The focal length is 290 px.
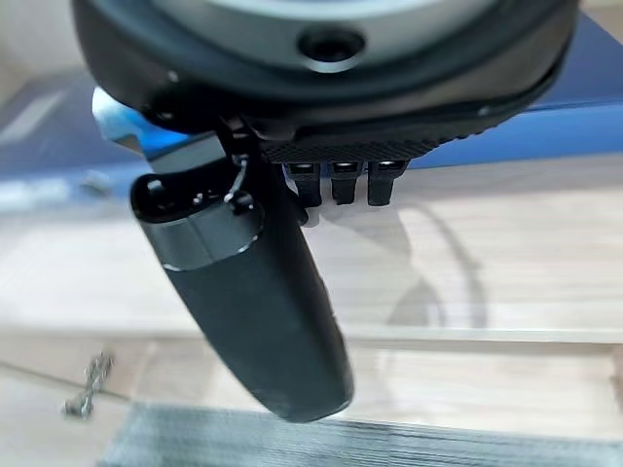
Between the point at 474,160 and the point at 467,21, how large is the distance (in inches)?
6.56

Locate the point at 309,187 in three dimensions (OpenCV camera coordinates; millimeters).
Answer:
(-1, -30, 156)

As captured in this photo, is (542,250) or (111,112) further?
(542,250)

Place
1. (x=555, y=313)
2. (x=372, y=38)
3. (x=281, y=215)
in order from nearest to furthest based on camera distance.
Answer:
(x=372, y=38), (x=281, y=215), (x=555, y=313)

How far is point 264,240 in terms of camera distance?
66 millimetres

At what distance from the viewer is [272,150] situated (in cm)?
7.4

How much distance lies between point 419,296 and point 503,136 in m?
0.12

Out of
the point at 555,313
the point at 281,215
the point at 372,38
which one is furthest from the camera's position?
the point at 555,313

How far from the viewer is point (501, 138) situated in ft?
0.62

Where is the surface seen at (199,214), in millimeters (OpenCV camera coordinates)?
(-24, -6, 63)

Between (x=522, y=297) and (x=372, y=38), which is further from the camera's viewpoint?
(x=522, y=297)

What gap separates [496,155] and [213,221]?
202mm

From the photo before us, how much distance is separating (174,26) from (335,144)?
0.120 feet

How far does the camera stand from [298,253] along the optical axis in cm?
7.4

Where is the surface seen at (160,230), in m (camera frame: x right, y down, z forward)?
(-0.033, -0.003, 0.065)

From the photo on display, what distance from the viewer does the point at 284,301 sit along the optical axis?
7.2 cm

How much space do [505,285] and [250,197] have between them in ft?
0.49

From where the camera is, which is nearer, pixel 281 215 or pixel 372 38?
pixel 372 38

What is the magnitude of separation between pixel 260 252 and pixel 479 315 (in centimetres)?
12.9

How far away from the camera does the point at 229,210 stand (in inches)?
2.45

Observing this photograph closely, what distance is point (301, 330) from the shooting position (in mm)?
78

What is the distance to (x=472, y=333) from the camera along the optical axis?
14.7cm

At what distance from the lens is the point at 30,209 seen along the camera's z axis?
0.19m
